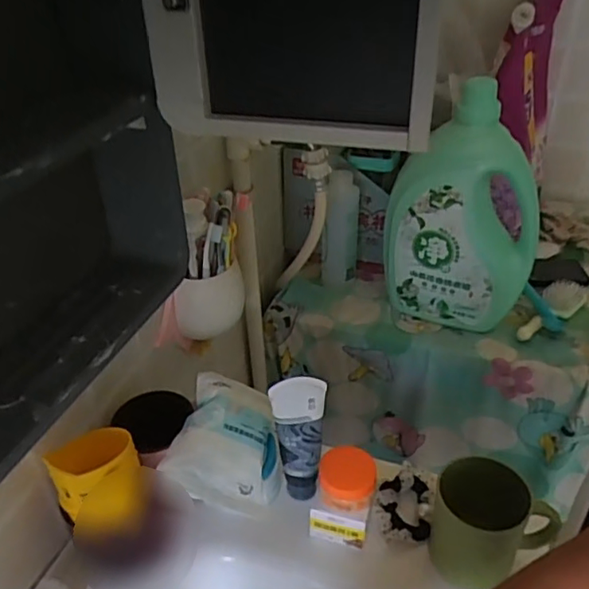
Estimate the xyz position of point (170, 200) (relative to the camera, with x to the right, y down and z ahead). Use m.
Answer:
(-0.115, -0.088, 0.538)

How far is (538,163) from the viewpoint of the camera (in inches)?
46.63

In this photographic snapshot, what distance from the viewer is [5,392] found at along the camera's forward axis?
1.384 feet

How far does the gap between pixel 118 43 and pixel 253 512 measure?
44.2 cm

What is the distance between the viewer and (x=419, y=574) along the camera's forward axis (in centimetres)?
58.6

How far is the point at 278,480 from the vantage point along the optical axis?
2.124ft

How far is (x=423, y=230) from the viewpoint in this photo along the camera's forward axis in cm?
86.3

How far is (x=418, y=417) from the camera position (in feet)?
3.206

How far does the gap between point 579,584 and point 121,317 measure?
1.254 feet

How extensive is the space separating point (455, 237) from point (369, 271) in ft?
0.828

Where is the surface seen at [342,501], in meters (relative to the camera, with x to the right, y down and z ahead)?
(0.048, 0.205, 0.574)

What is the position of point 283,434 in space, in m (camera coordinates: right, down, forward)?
(-0.011, 0.145, 0.601)

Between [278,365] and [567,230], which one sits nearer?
[278,365]

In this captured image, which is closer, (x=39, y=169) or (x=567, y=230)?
(x=39, y=169)

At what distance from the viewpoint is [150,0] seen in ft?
1.414

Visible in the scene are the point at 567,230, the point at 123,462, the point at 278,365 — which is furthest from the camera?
the point at 567,230

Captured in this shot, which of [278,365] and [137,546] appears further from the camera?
[278,365]

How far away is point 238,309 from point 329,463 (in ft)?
0.814

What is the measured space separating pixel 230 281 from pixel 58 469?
30.3 cm

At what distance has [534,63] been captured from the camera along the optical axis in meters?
1.032

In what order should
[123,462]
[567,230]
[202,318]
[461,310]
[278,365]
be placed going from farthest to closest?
[567,230], [278,365], [461,310], [202,318], [123,462]

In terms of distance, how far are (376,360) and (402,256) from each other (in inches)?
6.88

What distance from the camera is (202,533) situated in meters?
0.605
